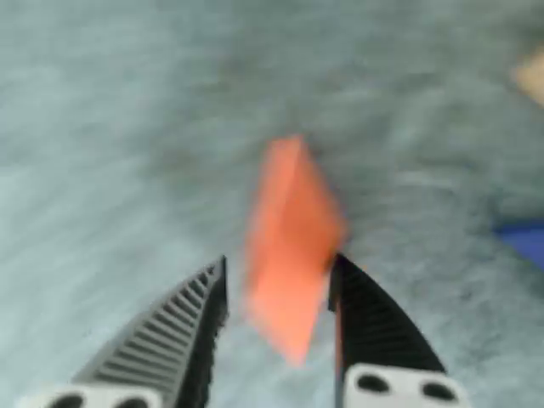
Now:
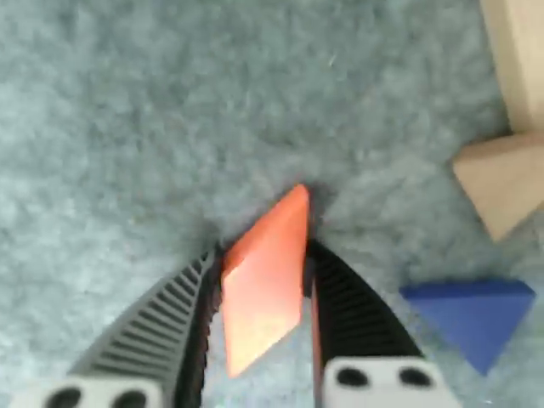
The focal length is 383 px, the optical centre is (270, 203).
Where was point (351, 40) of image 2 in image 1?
out of view
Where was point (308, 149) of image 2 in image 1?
[358, 87]
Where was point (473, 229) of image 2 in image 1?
out of view
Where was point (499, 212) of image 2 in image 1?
out of view
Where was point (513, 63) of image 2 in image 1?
out of view
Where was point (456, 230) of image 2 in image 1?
[540, 150]
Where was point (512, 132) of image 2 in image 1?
out of view
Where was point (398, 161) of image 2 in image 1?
[451, 82]
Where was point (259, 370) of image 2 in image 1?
hidden
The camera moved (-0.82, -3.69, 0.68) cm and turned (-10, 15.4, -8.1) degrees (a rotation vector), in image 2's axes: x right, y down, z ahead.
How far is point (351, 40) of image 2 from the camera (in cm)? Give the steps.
Match in image 1: out of view, so can't triangulate
Estimated depth ≈ 8.9 cm
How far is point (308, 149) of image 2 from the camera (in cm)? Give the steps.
Match in image 1: (358, 87)
Lens distortion: small
Without the rotation = (358, 87) rotated by (10, -15.4, 8.1) degrees = (277, 21)
Disparity in y = 21 − 149 = -128 px
Pixels from centre = 21 − 203 = -182 px
Depth = (focal length × move down − pixels from centre × move ahead) ÷ disparity = (383 × (-3.69) − (-182) × 0.68) ÷ (-128) = (-1413.27 − (-123.76)) ÷ (-128) = -1289.51 ÷ (-128) = 10.1 cm
